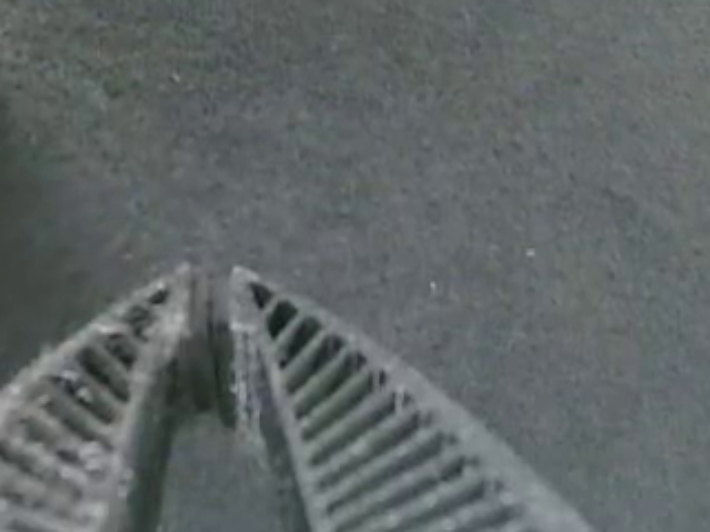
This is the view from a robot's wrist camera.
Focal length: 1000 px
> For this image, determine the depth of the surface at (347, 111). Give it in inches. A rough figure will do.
9 inches, roughly.
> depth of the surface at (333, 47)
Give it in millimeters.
Around 233 millimeters.
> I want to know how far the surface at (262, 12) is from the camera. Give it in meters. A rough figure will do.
Roughly 0.23 meters from the viewpoint.
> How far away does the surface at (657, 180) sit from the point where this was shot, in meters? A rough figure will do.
It's roughly 0.24 meters from the lens.
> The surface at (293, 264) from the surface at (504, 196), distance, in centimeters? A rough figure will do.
roughly 5 centimeters
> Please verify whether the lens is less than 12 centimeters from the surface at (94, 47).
No
